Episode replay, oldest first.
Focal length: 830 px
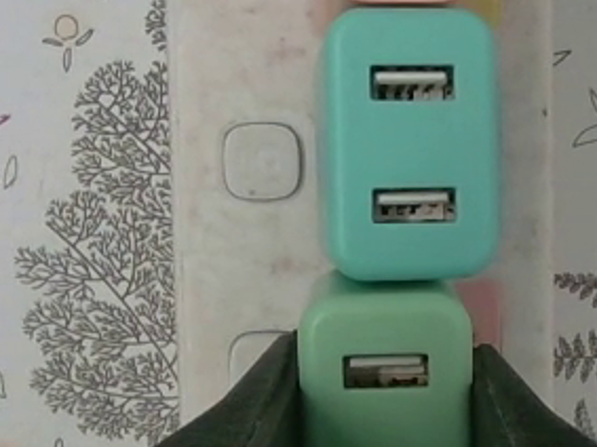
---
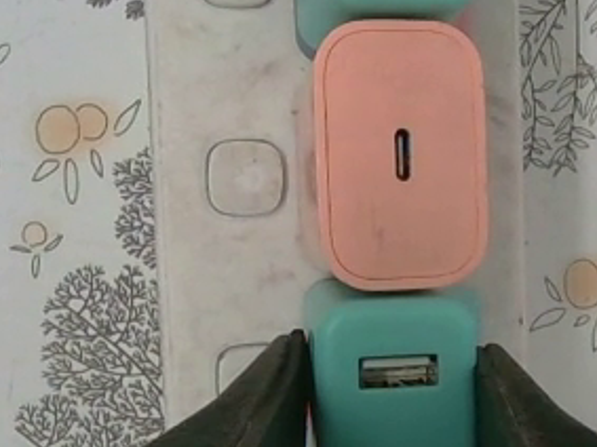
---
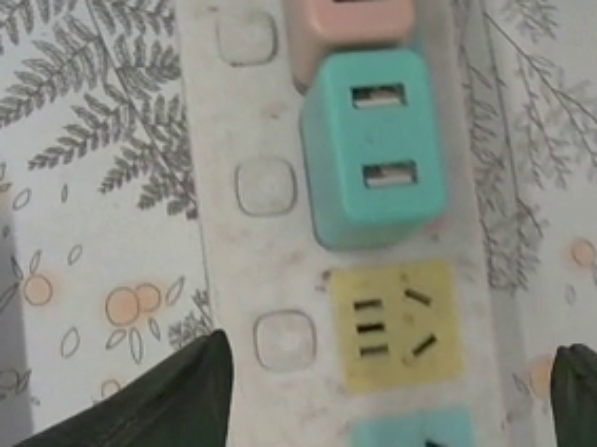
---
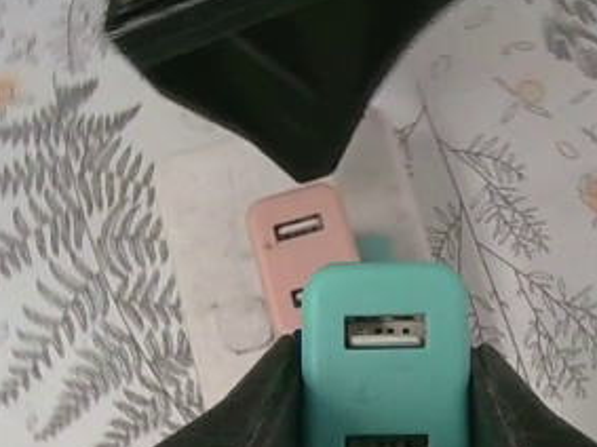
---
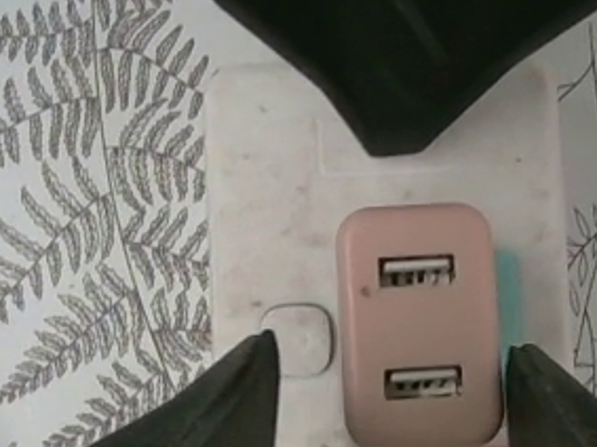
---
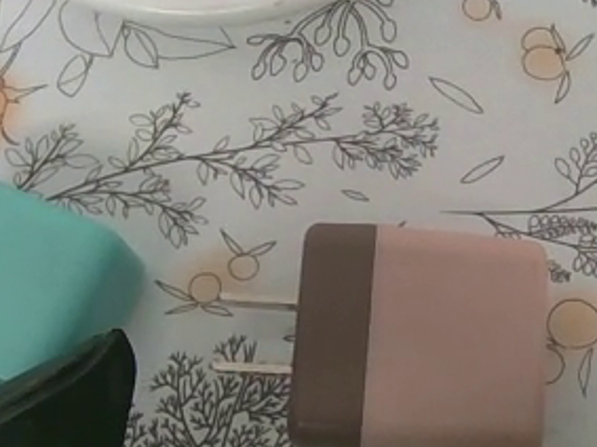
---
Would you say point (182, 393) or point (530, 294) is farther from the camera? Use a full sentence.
Out of point (182, 393) and point (530, 294), the one further from the camera is point (182, 393).
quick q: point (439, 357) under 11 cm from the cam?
no
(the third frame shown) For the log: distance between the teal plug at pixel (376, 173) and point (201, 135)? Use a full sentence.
In the real scene, the teal plug at pixel (376, 173) and point (201, 135) are separated by 6.2 cm, point to point.
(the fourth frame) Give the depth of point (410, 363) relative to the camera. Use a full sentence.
Relative to the camera, point (410, 363) sits at a depth of 12.2 cm.
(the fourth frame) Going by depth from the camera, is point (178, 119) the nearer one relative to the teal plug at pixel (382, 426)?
no
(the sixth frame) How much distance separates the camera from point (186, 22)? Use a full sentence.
Measured from the camera, point (186, 22) is 18.8 cm away.
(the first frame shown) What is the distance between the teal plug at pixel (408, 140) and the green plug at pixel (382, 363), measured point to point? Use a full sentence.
Measured point to point, the teal plug at pixel (408, 140) and the green plug at pixel (382, 363) are 3.3 cm apart.
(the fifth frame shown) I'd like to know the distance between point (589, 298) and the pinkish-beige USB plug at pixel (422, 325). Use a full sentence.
The Euclidean distance from point (589, 298) to the pinkish-beige USB plug at pixel (422, 325) measures 9.0 cm.
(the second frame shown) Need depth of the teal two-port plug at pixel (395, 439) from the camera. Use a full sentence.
Measured from the camera, the teal two-port plug at pixel (395, 439) is 12.8 cm away.
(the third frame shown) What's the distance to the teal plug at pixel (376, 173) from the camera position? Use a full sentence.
The estimated depth of the teal plug at pixel (376, 173) from the camera is 18.7 cm.
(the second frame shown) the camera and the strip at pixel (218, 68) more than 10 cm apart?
yes
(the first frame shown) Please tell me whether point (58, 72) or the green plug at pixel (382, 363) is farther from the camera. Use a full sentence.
Of point (58, 72) and the green plug at pixel (382, 363), the more remote from the camera is point (58, 72).
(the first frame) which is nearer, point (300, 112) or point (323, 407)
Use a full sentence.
The nearer to the camera, of point (300, 112) and point (323, 407), is point (323, 407).
